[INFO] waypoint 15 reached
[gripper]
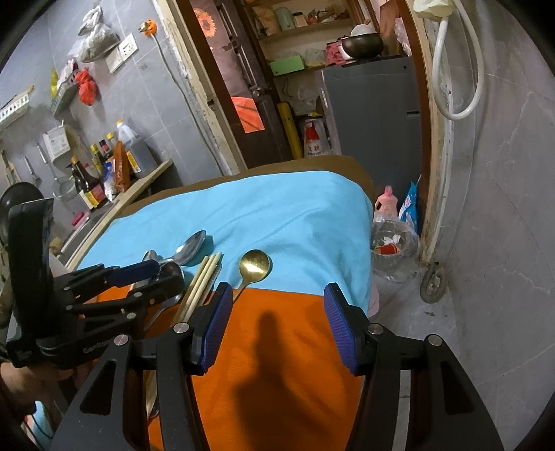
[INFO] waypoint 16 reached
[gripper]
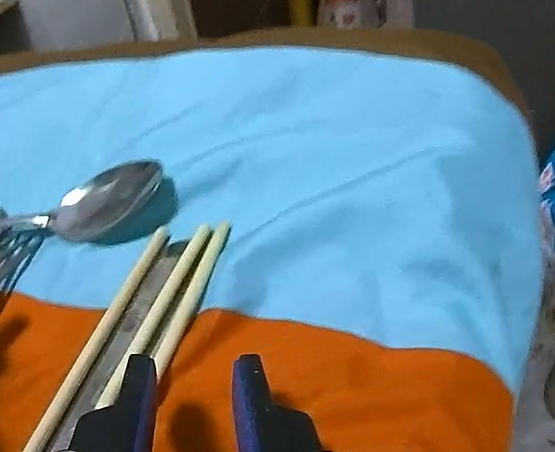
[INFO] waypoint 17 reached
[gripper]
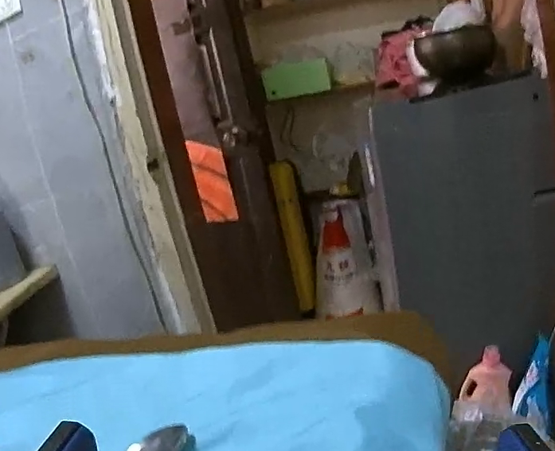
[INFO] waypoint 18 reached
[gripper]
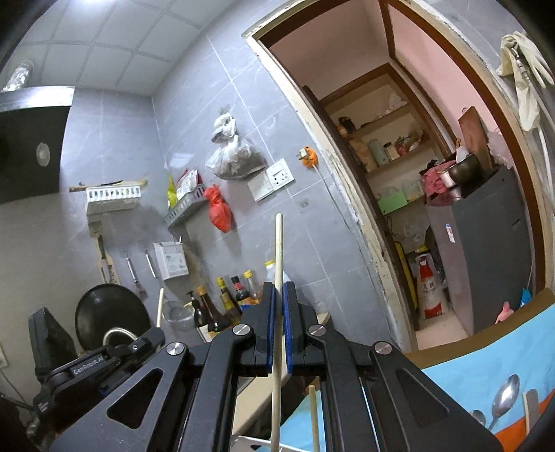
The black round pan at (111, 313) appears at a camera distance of 525 mm.
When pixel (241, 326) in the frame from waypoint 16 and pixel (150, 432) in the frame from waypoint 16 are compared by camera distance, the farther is pixel (241, 326) in the frame from waypoint 16.
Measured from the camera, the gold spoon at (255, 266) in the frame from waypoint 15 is 177 mm away.
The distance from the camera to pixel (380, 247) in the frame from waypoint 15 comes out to 911 mm.
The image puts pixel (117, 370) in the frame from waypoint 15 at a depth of 46 mm.
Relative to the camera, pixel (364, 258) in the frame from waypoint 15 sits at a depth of 185 mm.
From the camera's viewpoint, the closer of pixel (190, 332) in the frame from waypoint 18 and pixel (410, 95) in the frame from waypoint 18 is pixel (190, 332) in the frame from waypoint 18.
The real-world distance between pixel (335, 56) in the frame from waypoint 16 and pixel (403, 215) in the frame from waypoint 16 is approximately 101 mm.
